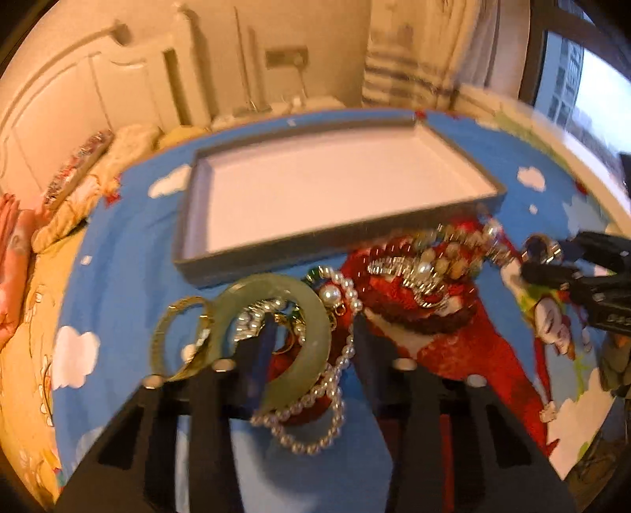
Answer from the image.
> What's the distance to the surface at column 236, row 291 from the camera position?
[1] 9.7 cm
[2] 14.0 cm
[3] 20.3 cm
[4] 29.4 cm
[2] 14.0 cm
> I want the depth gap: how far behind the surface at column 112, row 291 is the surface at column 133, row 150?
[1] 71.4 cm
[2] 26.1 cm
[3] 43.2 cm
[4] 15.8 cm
[3] 43.2 cm
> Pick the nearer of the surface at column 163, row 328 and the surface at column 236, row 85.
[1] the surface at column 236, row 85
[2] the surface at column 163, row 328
[2] the surface at column 163, row 328
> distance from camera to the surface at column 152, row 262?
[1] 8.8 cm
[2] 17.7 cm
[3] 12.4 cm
[2] 17.7 cm
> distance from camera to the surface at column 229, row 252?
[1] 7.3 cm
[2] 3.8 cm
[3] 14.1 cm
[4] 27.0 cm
[3] 14.1 cm
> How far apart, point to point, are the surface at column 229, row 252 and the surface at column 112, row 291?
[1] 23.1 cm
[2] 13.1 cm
[2] 13.1 cm
